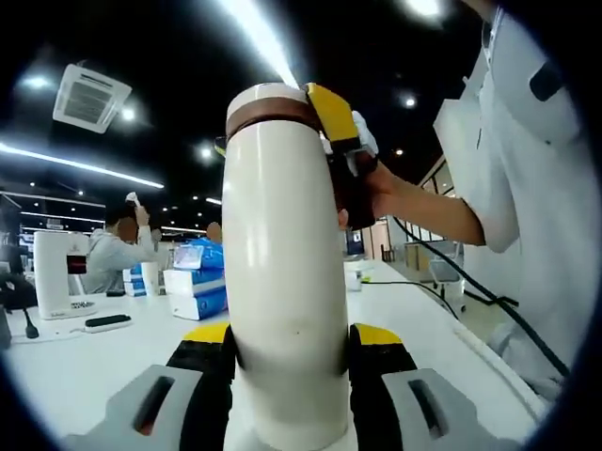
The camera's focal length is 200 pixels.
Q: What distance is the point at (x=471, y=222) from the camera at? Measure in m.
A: Approximately 0.244 meters
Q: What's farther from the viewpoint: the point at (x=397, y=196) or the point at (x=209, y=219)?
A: The point at (x=209, y=219)
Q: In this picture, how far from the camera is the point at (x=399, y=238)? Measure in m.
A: Approximately 4.970 meters
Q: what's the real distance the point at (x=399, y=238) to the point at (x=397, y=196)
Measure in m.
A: Approximately 5.365 meters
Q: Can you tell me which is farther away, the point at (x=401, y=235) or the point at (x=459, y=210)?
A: The point at (x=401, y=235)
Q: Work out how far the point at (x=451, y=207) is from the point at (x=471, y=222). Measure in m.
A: Approximately 0.055 meters
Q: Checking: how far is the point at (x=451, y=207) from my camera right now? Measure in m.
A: Approximately 0.245 meters
